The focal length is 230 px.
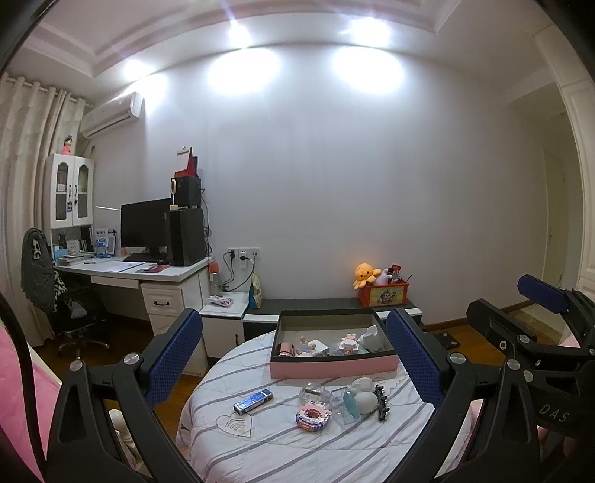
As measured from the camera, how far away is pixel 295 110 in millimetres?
1469

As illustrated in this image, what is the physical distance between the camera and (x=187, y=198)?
1.31m

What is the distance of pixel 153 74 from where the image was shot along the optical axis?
4.726ft

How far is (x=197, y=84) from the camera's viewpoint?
1457 mm

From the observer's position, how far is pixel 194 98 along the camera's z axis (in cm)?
147.4

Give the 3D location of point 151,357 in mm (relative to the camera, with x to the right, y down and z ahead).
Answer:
(-54, 43, 68)

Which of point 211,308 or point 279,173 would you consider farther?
point 279,173

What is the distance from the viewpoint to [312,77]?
4.682 feet

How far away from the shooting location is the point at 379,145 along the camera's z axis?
147.6cm

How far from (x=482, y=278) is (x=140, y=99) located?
11.667ft

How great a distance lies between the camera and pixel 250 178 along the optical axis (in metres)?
1.54

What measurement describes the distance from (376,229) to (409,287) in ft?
1.78

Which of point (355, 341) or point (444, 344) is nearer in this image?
point (355, 341)

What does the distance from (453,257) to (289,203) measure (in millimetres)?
1403

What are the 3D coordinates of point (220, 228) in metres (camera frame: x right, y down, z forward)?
(-0.515, -0.119, 1.588)

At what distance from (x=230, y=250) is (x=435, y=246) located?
156.4cm

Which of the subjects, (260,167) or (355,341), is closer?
(355,341)

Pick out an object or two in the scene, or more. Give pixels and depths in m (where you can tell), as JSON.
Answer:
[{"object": "glass-door cabinet", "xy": [70, 191]}, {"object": "round table", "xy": [260, 442]}, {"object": "pink box", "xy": [334, 366], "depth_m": 0.405}, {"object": "low bench", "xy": [316, 304]}, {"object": "blue pack", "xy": [253, 401], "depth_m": 0.329}, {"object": "plush toy", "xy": [366, 274], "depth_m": 1.429}]
